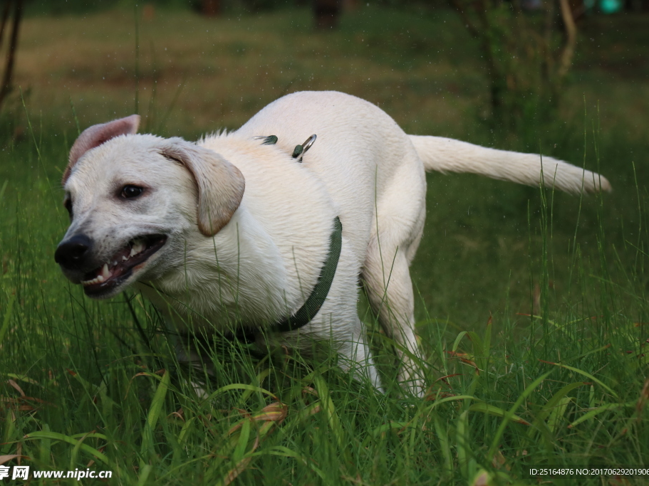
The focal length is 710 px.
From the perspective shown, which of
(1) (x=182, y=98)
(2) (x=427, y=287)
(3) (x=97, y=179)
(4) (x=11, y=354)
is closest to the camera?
(3) (x=97, y=179)

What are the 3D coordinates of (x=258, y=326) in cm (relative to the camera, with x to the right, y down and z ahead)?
(-24, 31, 263)

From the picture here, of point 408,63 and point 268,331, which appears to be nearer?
point 268,331

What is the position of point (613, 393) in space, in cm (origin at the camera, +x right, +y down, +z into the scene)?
(88, 46, 216)

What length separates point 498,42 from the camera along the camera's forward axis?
6.18 meters

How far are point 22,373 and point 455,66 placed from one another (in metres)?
4.94

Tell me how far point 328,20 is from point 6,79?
14.8 metres

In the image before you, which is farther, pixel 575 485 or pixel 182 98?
pixel 182 98

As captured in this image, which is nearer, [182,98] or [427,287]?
[427,287]

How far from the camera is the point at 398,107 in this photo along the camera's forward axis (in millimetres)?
11278

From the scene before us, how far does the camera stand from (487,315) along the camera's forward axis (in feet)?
14.7

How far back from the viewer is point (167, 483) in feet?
6.59

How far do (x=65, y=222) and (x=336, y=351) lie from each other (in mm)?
1841

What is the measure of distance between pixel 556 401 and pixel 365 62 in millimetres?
14828

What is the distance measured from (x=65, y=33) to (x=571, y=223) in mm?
17730

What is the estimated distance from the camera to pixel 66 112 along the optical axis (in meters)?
10.3

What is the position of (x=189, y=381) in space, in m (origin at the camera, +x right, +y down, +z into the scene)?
(-0.49, 0.50, 2.57)

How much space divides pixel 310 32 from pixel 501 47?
1470 centimetres

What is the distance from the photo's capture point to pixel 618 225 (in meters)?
5.61

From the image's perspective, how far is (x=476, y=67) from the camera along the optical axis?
727 cm

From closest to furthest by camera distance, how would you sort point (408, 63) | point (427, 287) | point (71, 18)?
point (427, 287) < point (408, 63) < point (71, 18)

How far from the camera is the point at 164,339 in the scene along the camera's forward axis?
292 centimetres

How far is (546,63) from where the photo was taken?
6.33 m
